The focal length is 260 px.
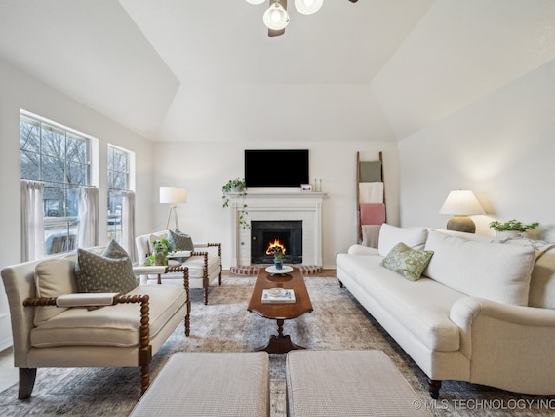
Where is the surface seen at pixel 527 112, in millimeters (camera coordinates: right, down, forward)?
(2444, -936, 2517)

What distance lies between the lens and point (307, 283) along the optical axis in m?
4.06

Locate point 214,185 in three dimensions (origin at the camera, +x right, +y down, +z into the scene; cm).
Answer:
(-124, -46, 503)

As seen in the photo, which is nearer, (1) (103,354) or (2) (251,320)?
(1) (103,354)

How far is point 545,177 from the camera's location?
2357mm

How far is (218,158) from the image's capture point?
16.5 ft

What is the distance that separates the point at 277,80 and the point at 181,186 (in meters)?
2.63

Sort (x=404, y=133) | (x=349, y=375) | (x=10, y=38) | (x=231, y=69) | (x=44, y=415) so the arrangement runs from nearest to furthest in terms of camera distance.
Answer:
(x=349, y=375) < (x=44, y=415) < (x=10, y=38) < (x=231, y=69) < (x=404, y=133)

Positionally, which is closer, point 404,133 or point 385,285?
point 385,285

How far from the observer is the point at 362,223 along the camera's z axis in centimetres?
498

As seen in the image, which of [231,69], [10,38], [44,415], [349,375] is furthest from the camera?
[231,69]

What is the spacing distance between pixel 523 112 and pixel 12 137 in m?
4.84

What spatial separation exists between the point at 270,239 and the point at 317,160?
181 cm

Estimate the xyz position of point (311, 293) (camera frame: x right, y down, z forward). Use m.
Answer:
(0.48, 1.18, 3.57)

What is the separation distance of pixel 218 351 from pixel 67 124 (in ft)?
9.79

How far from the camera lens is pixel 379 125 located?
4776 millimetres

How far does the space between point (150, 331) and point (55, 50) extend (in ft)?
8.90

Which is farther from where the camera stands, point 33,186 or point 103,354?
point 33,186

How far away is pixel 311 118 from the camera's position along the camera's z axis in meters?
4.64

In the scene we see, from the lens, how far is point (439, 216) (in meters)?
3.87

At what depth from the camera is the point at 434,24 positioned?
8.87 ft

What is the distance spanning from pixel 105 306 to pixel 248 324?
1.34m

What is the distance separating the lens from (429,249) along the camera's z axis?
2.69 meters
